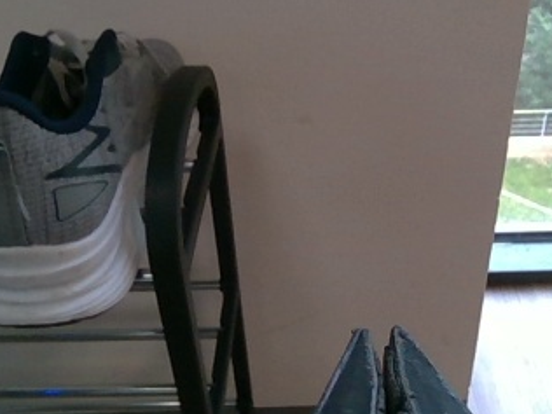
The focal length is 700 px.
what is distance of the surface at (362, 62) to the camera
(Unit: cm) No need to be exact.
around 55 centimetres

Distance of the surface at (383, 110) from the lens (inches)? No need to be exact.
around 22 inches

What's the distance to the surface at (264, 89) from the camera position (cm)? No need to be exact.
around 56 centimetres

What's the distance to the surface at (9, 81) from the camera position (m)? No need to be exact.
around 0.36 metres

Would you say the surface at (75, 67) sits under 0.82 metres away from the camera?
yes

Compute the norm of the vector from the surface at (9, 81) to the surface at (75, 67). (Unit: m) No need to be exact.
around 0.05 metres

